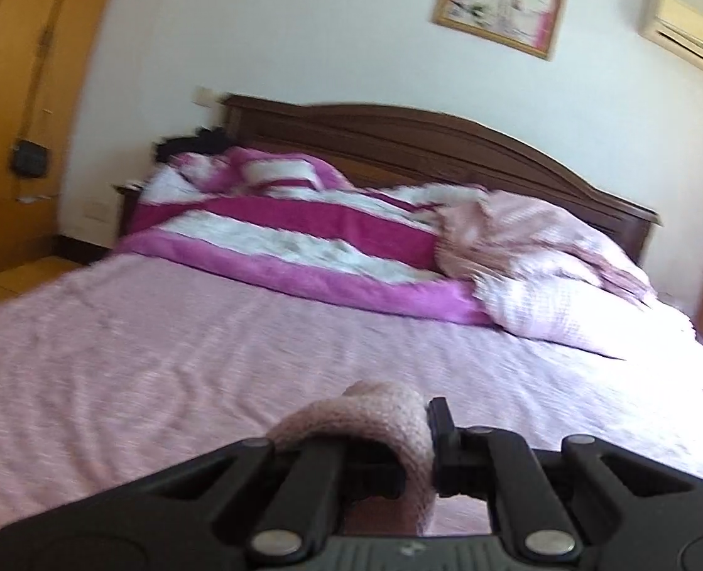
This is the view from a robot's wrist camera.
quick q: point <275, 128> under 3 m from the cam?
Yep.
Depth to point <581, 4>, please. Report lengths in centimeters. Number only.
176.1
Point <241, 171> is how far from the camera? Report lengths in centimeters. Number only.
178.7
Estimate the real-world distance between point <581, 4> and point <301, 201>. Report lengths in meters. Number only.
1.654
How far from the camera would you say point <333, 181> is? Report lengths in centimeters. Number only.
181.3
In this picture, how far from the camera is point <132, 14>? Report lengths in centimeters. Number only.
200.2
